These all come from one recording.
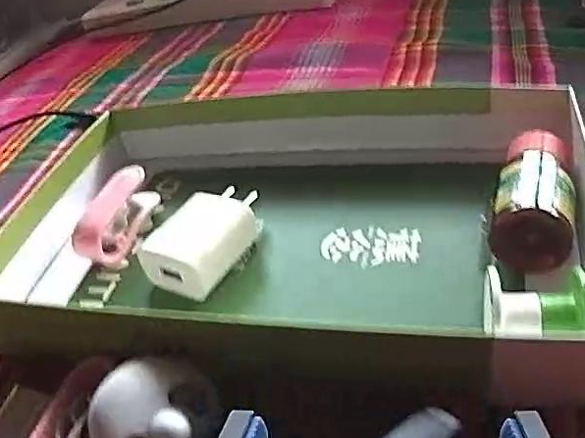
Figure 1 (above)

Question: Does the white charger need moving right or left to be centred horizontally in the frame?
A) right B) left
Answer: A)

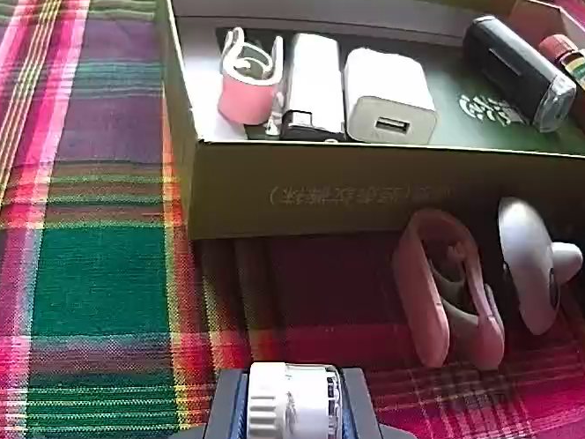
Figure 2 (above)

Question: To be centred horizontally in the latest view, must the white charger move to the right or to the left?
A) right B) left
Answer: B)

